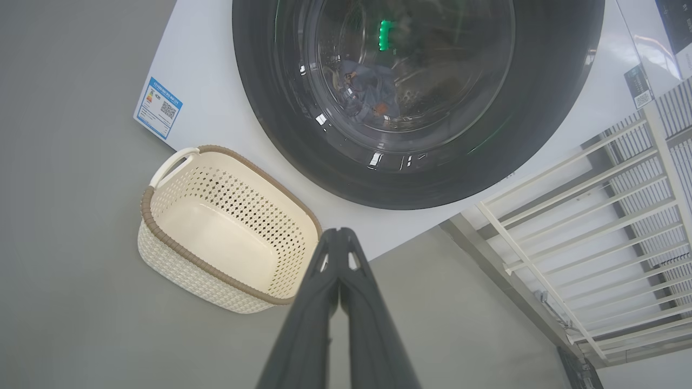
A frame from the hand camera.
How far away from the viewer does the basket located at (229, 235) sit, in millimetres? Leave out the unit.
549
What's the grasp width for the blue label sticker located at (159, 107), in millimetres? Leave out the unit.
73
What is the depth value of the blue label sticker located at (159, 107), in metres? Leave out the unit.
0.489
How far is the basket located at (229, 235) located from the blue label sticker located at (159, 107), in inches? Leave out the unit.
11.0
